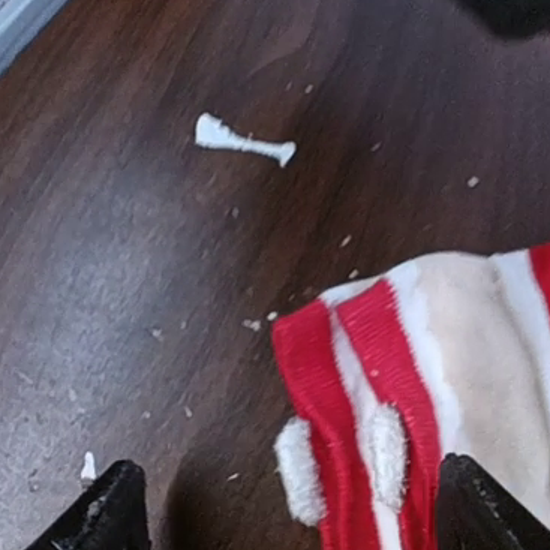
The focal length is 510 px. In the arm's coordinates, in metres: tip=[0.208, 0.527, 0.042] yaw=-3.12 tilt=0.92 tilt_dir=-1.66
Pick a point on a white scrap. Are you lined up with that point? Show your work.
White scrap: pixel (213, 135)
Where the gripper would land if lowered straight down: (286, 487)
Error right in the picture ≈ -0.020 m
Error up in the picture ≈ 0.099 m
Picture right, in the arm's axes = (cos(yaw), sin(yaw)) = (cos(-3.12), sin(-3.12)) = (-1.000, -0.022)
Picture up, in the arm's axes = (-sin(yaw), cos(yaw)) = (0.022, -1.000)
Move = error right * picture right + error up * picture up = -0.020 * (-1.000, -0.022) + 0.099 * (0.022, -1.000) = (0.022, -0.099) m
Goal = tip + move = (0.208, 0.527) + (0.022, -0.099) = (0.230, 0.428) m
Length of the move = sqrt(0.022^2 + (-0.099)^2) = 0.101 m
Lined up (within 0.02 m)? 0.101 >= 0.02, so no
